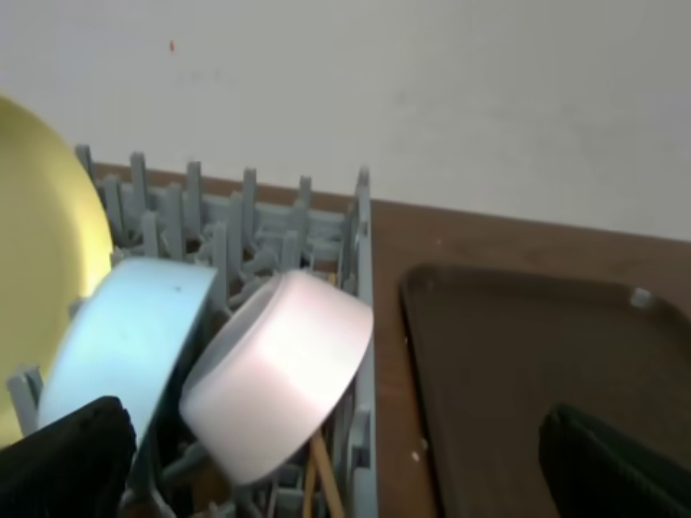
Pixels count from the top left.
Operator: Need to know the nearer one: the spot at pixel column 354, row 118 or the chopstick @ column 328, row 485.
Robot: the chopstick @ column 328, row 485
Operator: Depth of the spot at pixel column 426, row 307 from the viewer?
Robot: about 0.454 m
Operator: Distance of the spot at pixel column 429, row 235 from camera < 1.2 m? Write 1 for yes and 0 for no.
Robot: 1
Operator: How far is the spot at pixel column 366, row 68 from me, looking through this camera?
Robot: about 0.554 m
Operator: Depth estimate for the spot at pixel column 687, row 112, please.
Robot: about 0.578 m
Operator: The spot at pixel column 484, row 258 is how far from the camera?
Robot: about 0.551 m
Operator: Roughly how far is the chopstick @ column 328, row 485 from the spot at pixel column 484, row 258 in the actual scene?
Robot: about 0.407 m
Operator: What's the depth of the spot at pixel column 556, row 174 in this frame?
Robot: about 0.621 m
